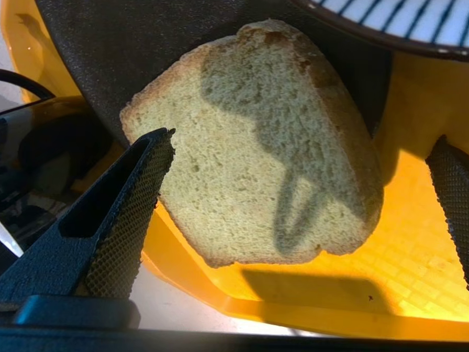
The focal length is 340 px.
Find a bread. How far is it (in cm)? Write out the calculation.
Location: (270, 190)
Opposite edges: (201, 46), (313, 257)
Apparent size = sqrt((313 - 201)**2 + (257 - 46)**2) = 239 px
Physical size ~ 9.5 cm
Distance from the camera = focal length * physical size / apparent size = 340 * 9.5 / 239 = 13.5 cm
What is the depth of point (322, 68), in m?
0.11
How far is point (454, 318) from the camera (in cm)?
16.3
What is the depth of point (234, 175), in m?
0.14
